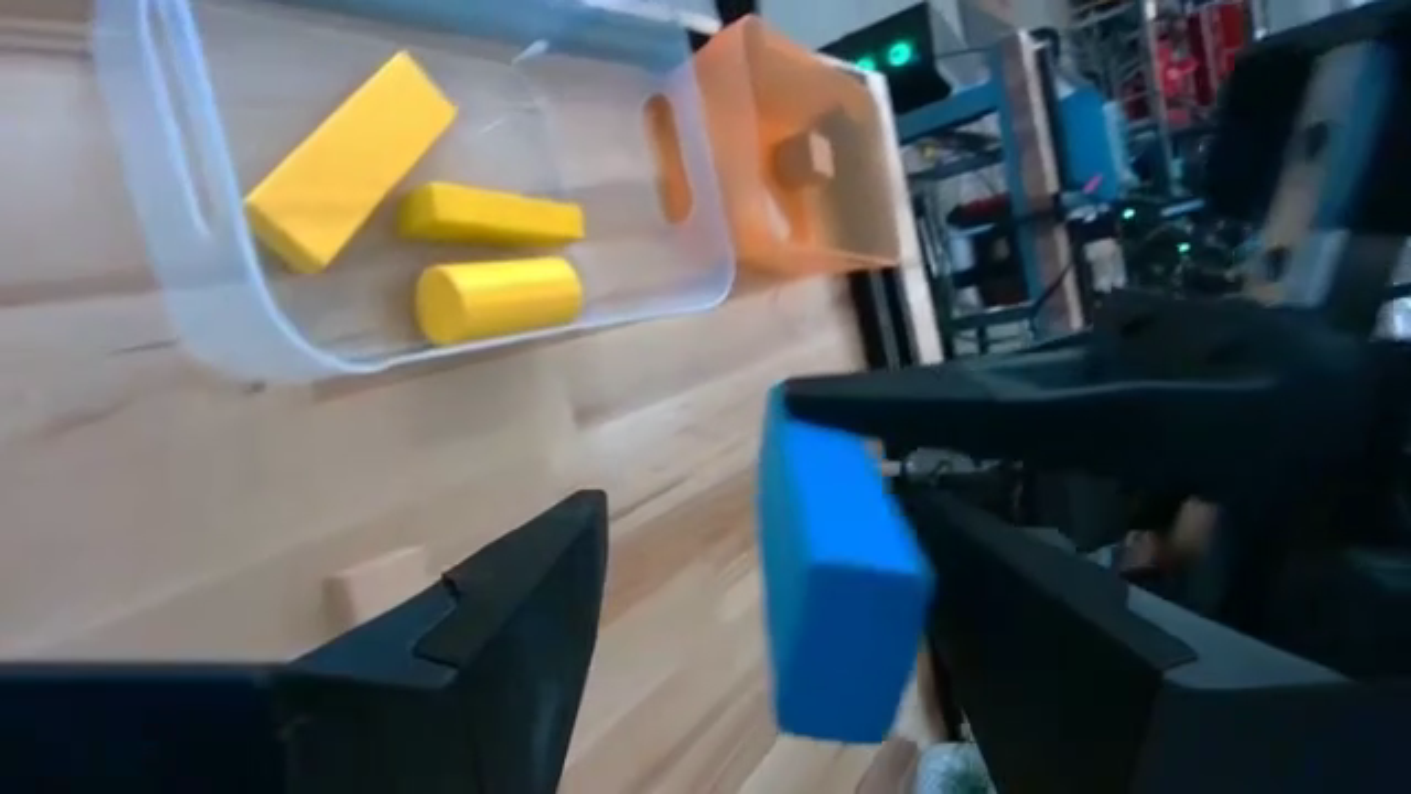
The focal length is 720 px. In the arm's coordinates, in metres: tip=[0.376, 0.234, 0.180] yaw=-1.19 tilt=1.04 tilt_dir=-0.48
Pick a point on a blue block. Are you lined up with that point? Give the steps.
Blue block: at (838, 583)
Where the gripper would land, going straight down: (260, 558)
Error right in the image ≈ -0.023 m, ignoring height (the point only appears right of the landing spot because of the viewpoint)
Error up in the image ≈ -0.008 m
Image right, in the arm's axes = (cos(yaw), sin(yaw)) = (cos(-1.19), sin(-1.19)) = (0.372, -0.928)
Image up, in the arm's axes = (-sin(yaw), cos(yaw)) = (0.928, 0.372)
Move = error right × image right + error up × image up = -0.023 × (0.372, -0.928) + (-0.008) × (0.928, 0.372) = (-0.016, 0.018) m
New position = tip + move = (0.376, 0.234) + (-0.016, 0.018) = (0.360, 0.252) m
Distance to move = √((-0.016)² + 0.018²) = 0.024 m
Lined up (within 0.02 m)? 0.024 ≥ 0.02, so no
